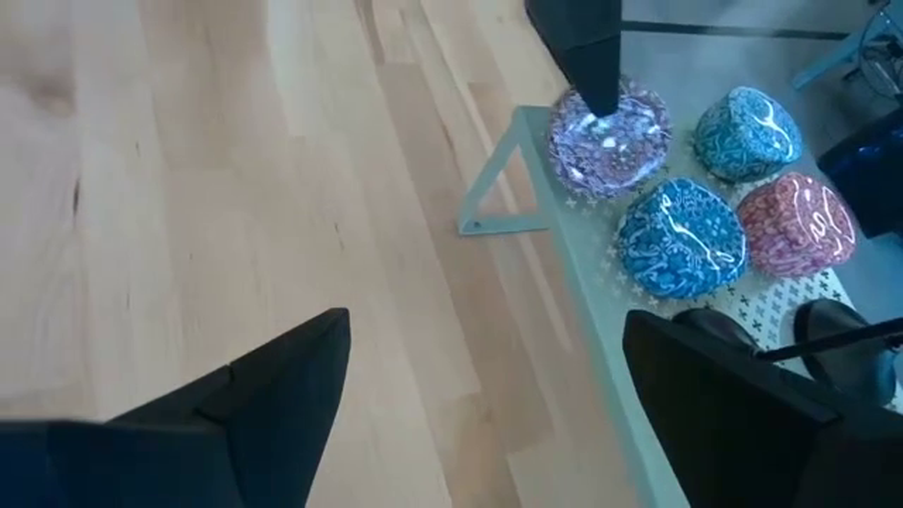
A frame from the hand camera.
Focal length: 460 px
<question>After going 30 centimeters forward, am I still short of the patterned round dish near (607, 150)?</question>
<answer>No.</answer>
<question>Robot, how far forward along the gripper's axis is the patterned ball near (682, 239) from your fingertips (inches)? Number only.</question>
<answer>4.7</answer>
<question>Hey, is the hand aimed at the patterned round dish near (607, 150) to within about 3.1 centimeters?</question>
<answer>No.</answer>
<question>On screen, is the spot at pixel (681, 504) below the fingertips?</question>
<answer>Yes.</answer>
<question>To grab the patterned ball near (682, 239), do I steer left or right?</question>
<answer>right</answer>
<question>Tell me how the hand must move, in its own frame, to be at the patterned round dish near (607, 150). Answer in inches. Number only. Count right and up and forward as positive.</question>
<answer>2.9, 0.8, 6.0</answer>
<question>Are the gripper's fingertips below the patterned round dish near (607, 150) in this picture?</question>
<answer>Yes.</answer>
